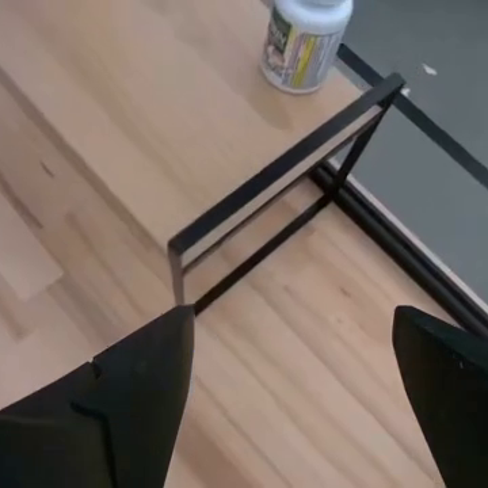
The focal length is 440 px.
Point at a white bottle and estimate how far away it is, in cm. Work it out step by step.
Location: (309, 21)
Opposite edges: (268, 34), (337, 50)
Span in pixels = √((337 - 268)² + (50 - 34)²) = 71 px
True span ≈ 4.6 cm
Depth = focal length × true span / span in pixels = 440 × 4.6 / 71 = 28.5 cm
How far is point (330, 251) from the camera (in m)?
0.451
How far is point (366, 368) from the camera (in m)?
0.411
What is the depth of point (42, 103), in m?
0.294
